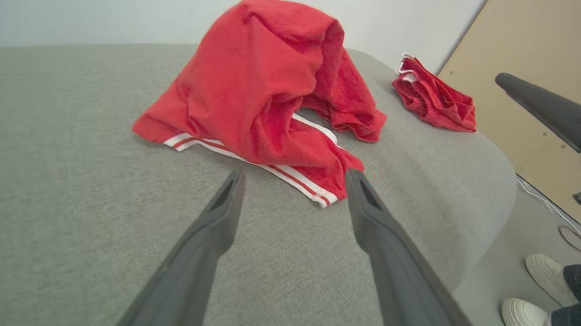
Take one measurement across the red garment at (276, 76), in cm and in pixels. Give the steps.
Physical span ≈ 14.0 cm
Edge pixels: (245, 160), (304, 5)
Span in pixels = √((304 - 245)² + (160 - 5)²) = 166 px
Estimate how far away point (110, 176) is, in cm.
18.0
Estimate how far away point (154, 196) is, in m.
0.181
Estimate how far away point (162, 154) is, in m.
0.207
